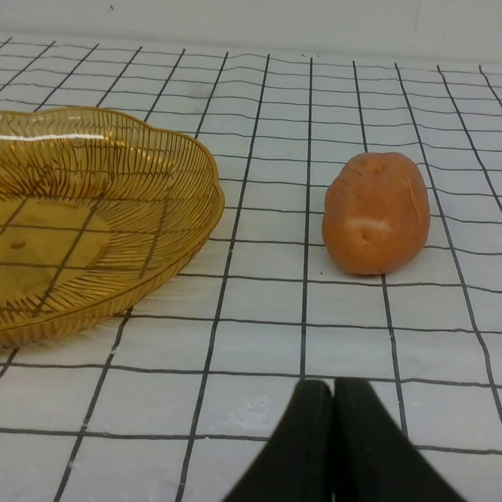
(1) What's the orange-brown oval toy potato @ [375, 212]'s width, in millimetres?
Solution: 63 millimetres.
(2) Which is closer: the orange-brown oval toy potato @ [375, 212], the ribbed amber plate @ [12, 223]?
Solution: The orange-brown oval toy potato.
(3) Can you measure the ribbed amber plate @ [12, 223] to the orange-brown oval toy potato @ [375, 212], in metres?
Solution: 0.233 metres.
